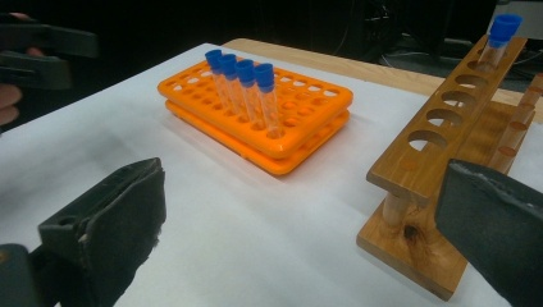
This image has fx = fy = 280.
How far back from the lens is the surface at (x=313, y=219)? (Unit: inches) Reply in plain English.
The surface at (x=313, y=219) sits 9.6in from the camera.
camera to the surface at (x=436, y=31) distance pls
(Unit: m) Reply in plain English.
The distance between the lens and the surface at (x=436, y=31) is 1.465m.
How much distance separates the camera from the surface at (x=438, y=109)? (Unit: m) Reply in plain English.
The distance from the camera to the surface at (x=438, y=109) is 0.197m.
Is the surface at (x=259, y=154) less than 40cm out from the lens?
yep
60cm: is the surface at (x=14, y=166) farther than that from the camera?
nope
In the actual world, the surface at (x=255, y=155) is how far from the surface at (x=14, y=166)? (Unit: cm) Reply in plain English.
The surface at (x=14, y=166) lies at a distance from the surface at (x=255, y=155) of about 33.6cm.
